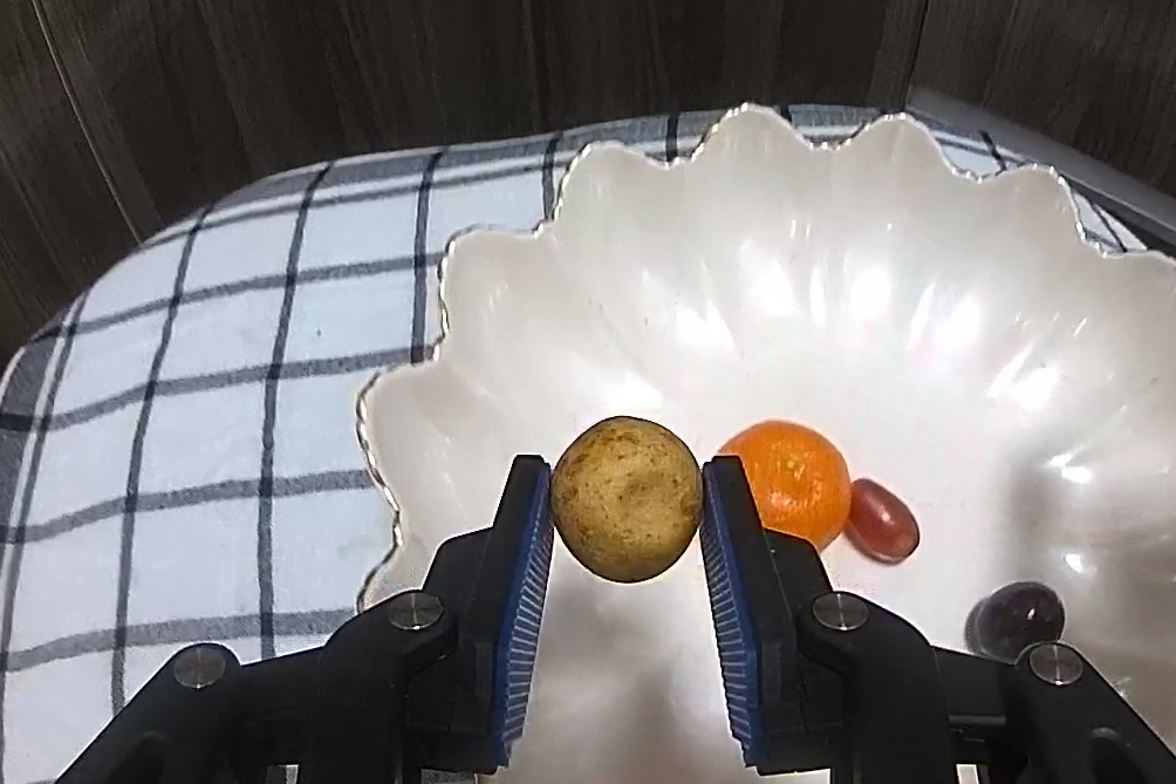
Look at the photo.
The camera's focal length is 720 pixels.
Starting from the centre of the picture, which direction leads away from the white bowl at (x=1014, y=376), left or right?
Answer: left
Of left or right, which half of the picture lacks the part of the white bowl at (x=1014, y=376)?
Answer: left
